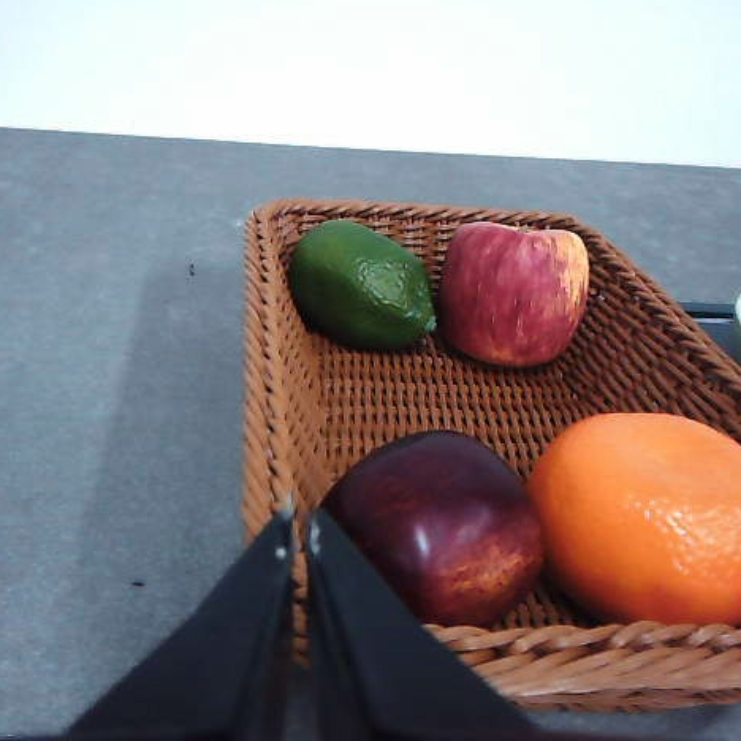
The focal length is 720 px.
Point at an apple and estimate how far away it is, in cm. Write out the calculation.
Location: (513, 288)
Edges: (439, 287), (585, 303)
Apparent size = √((585 - 439)² + (303 - 287)²) = 147 px
Actual size ≈ 6.9 cm
Distance = focal length × actual size / apparent size = 720 × 6.9 / 147 = 33.8 cm
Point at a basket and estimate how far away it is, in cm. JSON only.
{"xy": [323, 401], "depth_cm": 33.4}
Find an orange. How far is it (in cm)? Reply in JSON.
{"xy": [664, 520], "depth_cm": 20.8}
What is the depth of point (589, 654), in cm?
17.1
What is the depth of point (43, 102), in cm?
67.0
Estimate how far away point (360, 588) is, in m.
0.10
